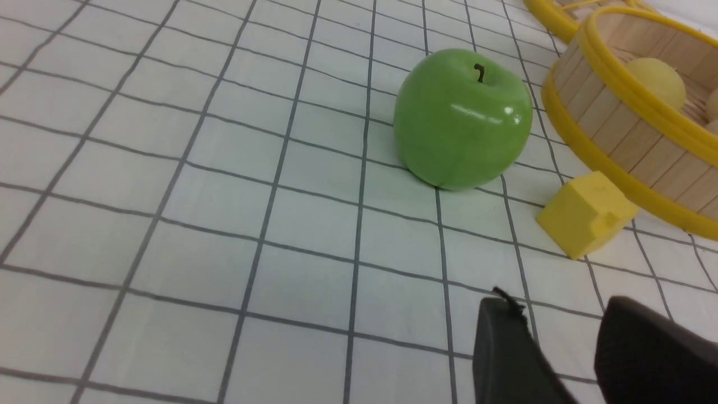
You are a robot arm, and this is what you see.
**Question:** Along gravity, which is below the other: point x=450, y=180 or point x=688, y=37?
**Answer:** point x=450, y=180

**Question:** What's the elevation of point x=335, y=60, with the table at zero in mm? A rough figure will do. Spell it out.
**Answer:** zero millimetres

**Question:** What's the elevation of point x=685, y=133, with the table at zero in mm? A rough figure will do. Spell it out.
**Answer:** fifty-nine millimetres

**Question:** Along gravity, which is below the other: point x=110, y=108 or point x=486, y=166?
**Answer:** point x=110, y=108

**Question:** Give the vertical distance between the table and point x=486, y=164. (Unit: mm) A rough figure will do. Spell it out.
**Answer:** thirty-six millimetres

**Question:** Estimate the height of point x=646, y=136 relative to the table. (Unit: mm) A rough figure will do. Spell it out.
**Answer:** forty-four millimetres

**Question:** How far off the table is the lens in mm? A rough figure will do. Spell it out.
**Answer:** one hundred ninety-two millimetres

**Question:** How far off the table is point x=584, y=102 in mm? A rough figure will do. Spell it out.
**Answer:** thirty-one millimetres

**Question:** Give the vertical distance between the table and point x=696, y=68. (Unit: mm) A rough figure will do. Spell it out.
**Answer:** thirty-eight millimetres

